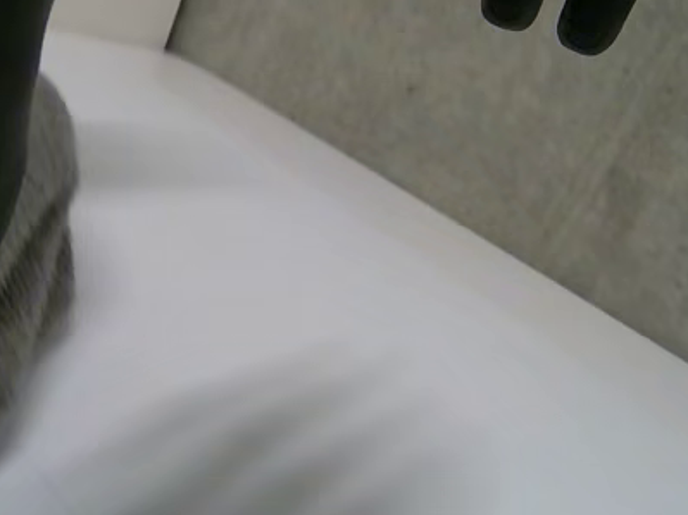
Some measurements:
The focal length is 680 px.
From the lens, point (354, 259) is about 50 centimeters away.
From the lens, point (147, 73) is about 73 centimeters away.
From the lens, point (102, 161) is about 46 centimeters away.
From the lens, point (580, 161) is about 64 centimeters away.
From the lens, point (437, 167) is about 72 centimeters away.
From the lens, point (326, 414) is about 33 centimeters away.
